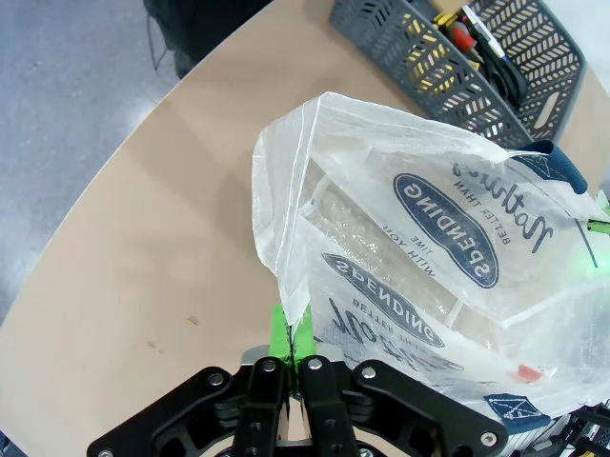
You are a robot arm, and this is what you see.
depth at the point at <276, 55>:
14 inches
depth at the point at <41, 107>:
43 inches
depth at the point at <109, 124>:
45 inches
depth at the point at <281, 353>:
5 inches
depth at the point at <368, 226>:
14 inches
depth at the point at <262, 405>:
3 inches
